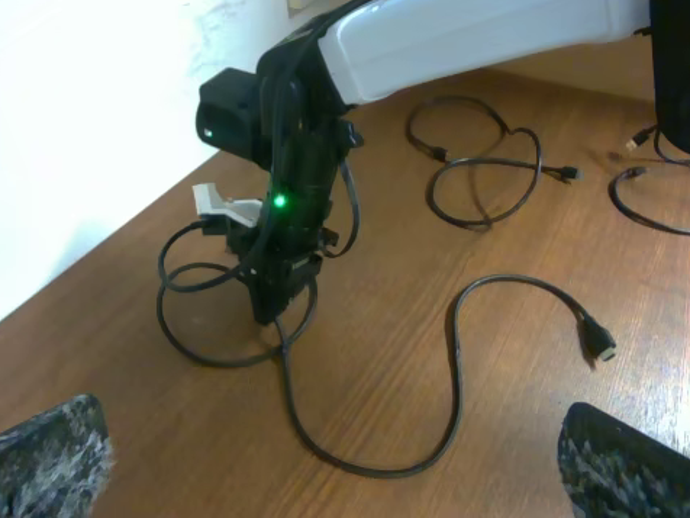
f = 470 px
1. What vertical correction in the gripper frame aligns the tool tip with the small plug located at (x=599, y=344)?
Down by 20.7cm
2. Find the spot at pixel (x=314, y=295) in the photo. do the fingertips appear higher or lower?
Lower
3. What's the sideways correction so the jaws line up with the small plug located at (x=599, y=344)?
Right by 25.4cm
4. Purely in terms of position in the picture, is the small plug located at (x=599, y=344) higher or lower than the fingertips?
Higher
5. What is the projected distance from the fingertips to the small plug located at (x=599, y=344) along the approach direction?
30.6cm
